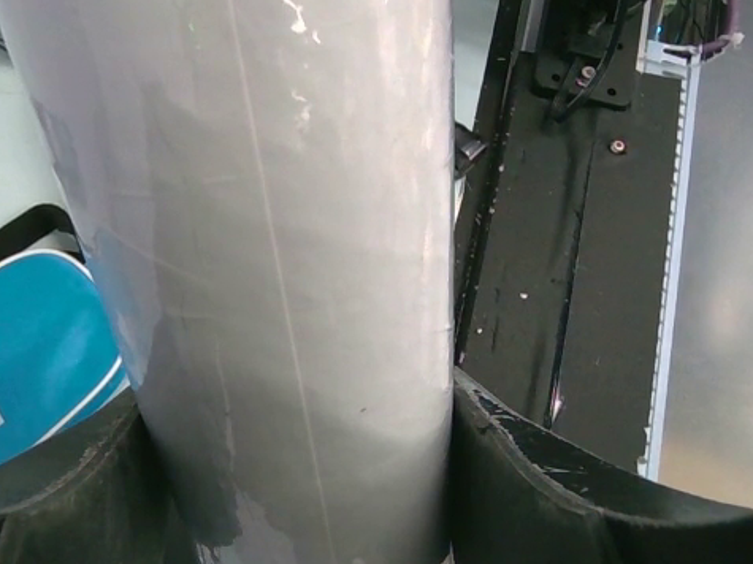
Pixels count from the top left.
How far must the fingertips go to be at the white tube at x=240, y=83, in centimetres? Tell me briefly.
The distance from the fingertips to the white tube at x=240, y=83 is 9.0 centimetres.
